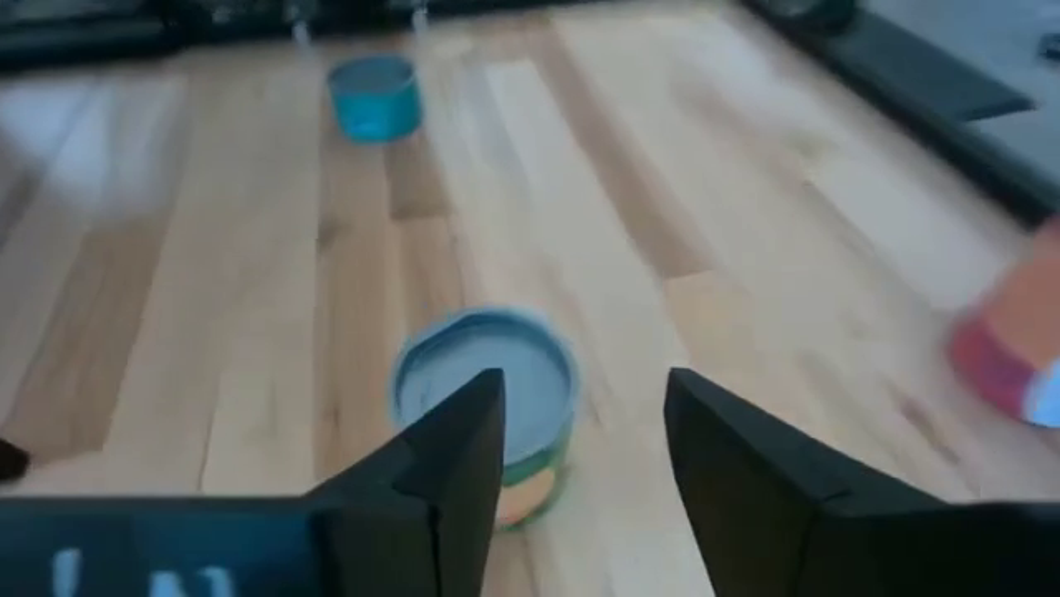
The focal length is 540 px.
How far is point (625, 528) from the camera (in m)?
0.206
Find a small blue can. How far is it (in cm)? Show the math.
Location: (373, 90)
Edge pixels: (335, 106), (417, 91)
Size in the image = √((417 - 335)² + (106 - 91)²) = 83 px
Physical size ≈ 5.9 cm
Depth = focal length · physical size / size in the image = 540 · 5.9 / 83 = 38.4 cm
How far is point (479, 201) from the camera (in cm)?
33.9
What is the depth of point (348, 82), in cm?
38.0
